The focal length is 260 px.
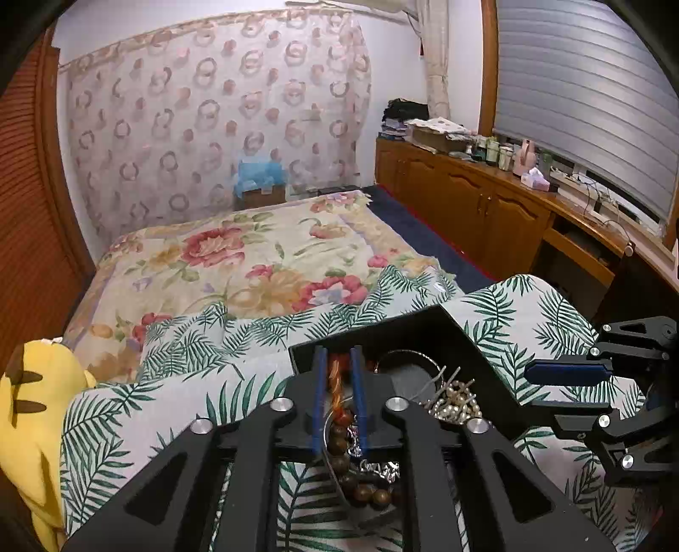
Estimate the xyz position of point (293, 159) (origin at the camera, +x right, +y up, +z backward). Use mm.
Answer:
(-339, 970, -1768)

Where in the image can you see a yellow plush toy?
(38, 404)

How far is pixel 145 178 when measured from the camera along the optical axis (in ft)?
4.38

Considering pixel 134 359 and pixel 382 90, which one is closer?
pixel 134 359

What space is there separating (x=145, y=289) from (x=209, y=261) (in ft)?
0.85

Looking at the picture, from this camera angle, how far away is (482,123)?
137.0 cm

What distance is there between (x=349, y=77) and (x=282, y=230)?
145.1cm

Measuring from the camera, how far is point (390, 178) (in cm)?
193.4

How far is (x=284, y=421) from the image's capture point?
7.3cm

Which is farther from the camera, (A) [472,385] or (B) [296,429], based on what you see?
(A) [472,385]

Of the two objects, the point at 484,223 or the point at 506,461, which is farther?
the point at 484,223

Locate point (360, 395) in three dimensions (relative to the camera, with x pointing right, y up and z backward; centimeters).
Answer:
(0.7, -3.7, -8.5)

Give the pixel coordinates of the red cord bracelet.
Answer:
(335,382)

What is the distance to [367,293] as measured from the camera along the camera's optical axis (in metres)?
0.69

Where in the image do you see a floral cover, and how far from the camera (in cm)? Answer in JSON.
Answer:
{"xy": [255, 263], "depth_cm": 84.0}

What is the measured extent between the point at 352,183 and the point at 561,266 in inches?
65.44

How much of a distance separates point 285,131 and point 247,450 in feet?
6.55

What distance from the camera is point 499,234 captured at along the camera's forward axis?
3.858ft

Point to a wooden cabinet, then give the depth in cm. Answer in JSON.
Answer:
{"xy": [488, 204], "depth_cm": 118.9}

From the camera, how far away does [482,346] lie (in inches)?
9.39

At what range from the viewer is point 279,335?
57.8 cm
